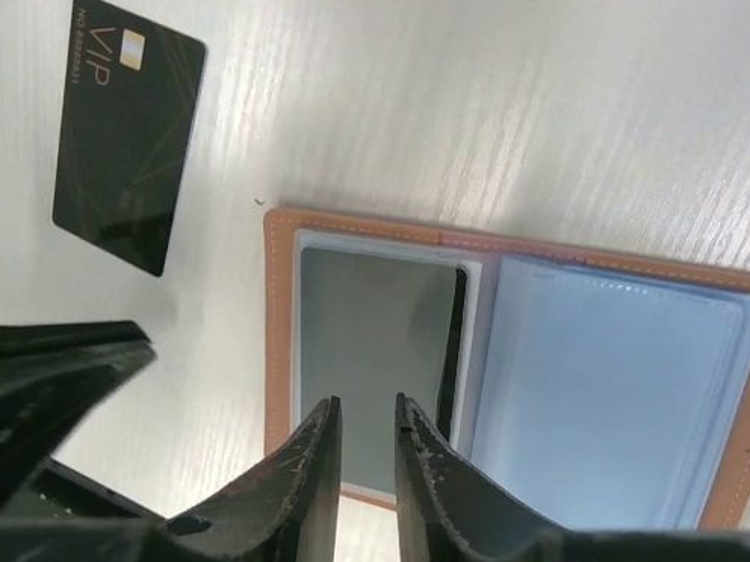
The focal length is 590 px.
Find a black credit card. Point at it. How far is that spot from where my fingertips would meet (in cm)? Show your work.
Where the fingertips would meet: at (367, 410), depth ≈ 14.9 cm
Black credit card: at (132, 83), depth ≈ 19.8 cm
Forward = object depth - fingertip depth = 19.8 - 14.9 = 4.9 cm
Right of the fingertips ≈ -8.1 cm
Down from the fingertips ≈ -10.3 cm
Straight-line distance = √(forward² + right² + down²) = √(4.9² + (-8.1)² + (-10.3)²) = 14.0 cm
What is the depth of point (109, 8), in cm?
19.2
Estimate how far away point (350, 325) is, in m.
0.192
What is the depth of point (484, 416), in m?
0.186
